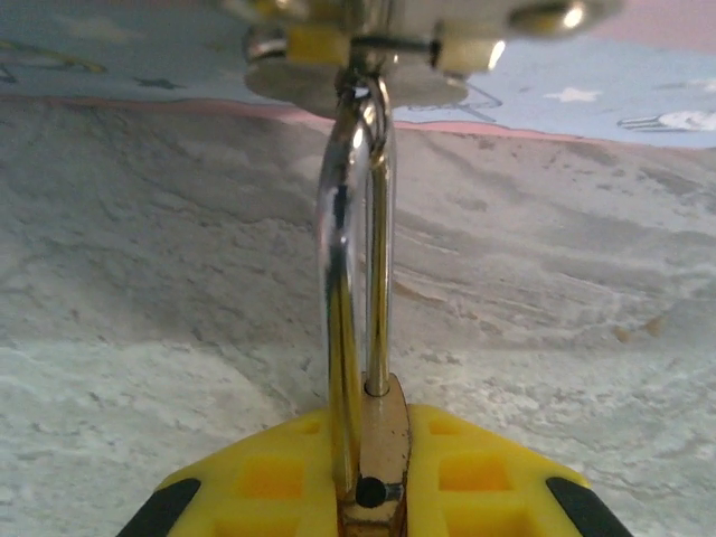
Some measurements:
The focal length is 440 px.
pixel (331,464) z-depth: 7 cm.
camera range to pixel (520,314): 10 cm.
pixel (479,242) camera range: 9 cm.
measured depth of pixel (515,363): 10 cm.
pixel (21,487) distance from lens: 9 cm.
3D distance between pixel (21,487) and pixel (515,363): 11 cm.
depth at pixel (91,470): 9 cm.
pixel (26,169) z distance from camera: 8 cm.
